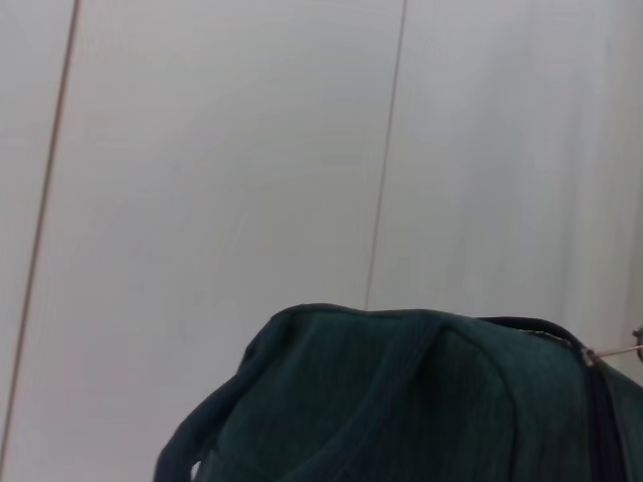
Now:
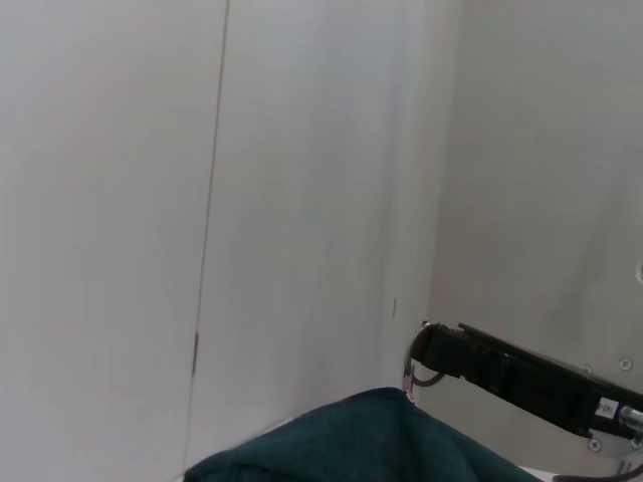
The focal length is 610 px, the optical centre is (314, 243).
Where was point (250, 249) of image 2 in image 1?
[416, 260]
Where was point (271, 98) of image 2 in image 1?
[439, 124]
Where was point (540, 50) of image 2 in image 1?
out of view
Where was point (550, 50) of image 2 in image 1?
out of view
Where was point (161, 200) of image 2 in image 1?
[336, 205]
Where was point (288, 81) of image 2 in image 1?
[456, 109]
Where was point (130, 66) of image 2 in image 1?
[315, 92]
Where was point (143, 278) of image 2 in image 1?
[319, 270]
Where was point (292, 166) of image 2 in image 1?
[460, 187]
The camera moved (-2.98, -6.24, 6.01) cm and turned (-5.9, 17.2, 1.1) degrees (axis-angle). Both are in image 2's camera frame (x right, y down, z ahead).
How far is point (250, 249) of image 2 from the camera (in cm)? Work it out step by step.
Match in image 1: (416, 260)
Lens distortion: small
Corrected for the turn = (416, 260) rotated by (5.9, -17.2, -1.1) degrees = (231, 197)
Parallax in y = 197 - 249 = -52 px
Pixels from centre = 197 - 243 = -46 px
Depth = (focal length * move down - pixels from centre * move ahead) / parallax = (610 * (-6.24) - (-46) * 6.01) / (-52) = (-3806.4 - (-276.46)) / (-52) = -3529.94 / (-52) = 67.9 cm
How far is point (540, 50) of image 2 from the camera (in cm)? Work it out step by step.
Match in image 1: out of view, so can't triangulate
Depth: about 144.5 cm
